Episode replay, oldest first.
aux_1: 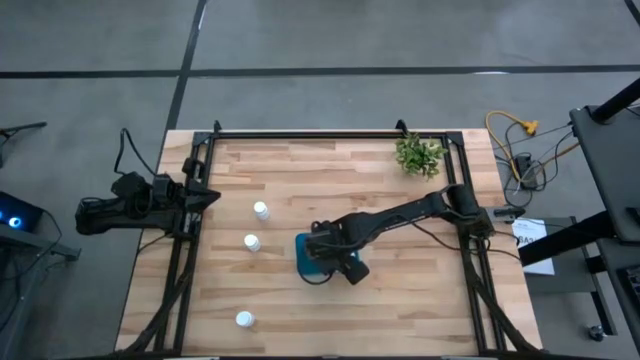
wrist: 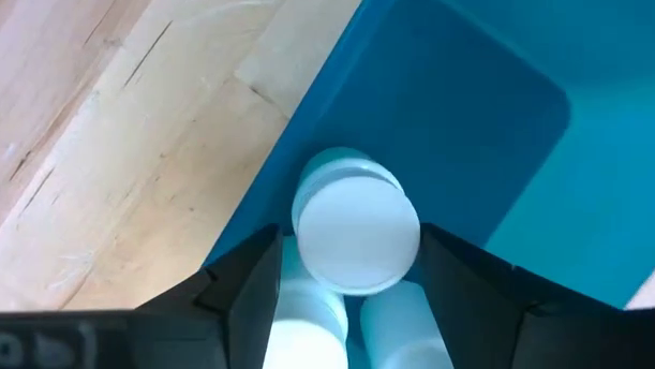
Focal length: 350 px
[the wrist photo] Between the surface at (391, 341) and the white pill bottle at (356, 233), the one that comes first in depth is the white pill bottle at (356, 233).
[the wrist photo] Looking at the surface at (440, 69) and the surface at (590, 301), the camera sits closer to the surface at (590, 301).
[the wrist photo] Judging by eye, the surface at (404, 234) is 100 millimeters from the camera.
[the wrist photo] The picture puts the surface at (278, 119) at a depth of 162 millimeters.
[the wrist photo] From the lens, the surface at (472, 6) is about 155 millimeters away.
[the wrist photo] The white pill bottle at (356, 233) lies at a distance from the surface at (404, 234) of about 14 millimeters.
